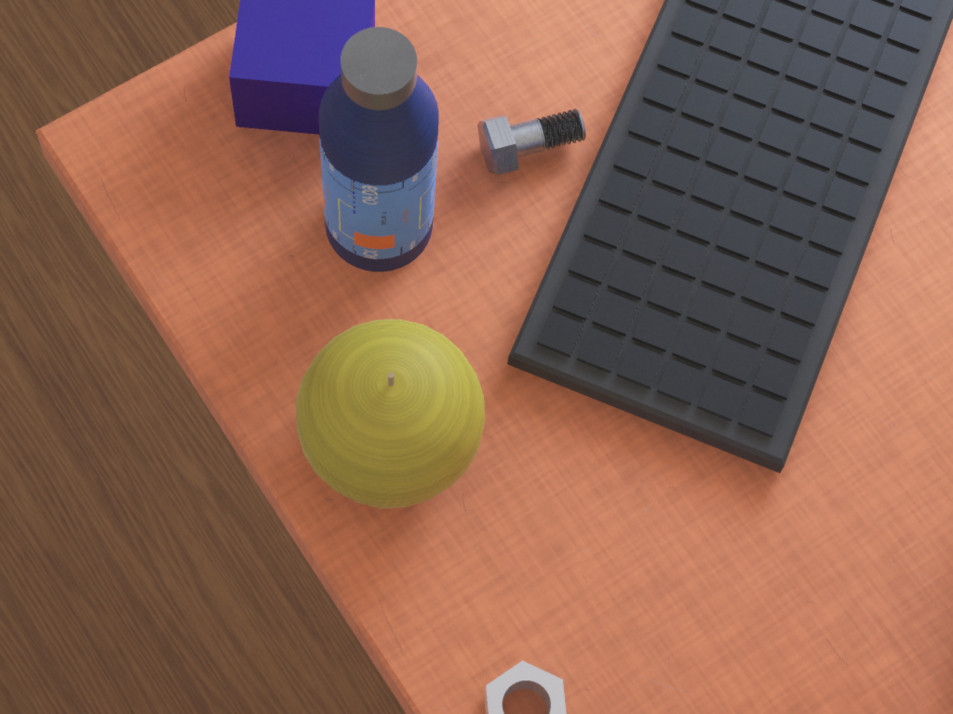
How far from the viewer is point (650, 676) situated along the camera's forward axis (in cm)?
88.4

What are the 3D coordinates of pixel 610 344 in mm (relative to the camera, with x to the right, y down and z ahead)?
(59, -6, 919)

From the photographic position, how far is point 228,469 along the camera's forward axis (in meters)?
1.619

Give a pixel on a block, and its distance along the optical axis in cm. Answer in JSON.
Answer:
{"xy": [289, 59], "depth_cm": 92.9}

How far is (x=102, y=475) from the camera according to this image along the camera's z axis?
1.613 meters

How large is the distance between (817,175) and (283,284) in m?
0.249

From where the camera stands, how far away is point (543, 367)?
36.16 inches

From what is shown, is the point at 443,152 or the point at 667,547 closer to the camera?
the point at 667,547

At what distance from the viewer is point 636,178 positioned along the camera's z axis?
0.952 metres

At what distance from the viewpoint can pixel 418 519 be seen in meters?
0.904

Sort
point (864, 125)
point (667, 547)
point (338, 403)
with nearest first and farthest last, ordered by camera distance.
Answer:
point (338, 403)
point (667, 547)
point (864, 125)

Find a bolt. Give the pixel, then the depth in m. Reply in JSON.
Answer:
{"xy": [526, 138], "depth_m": 0.951}

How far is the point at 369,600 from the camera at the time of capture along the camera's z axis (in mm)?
891

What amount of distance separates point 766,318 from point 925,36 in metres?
0.169

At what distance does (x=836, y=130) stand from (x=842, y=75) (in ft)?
0.096

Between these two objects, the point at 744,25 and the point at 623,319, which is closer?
the point at 623,319

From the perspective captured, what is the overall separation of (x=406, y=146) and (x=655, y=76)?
6.88 inches

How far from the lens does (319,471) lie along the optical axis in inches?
34.20

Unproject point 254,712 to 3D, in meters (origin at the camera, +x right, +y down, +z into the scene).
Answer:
(-0.166, 0.266, 1.552)
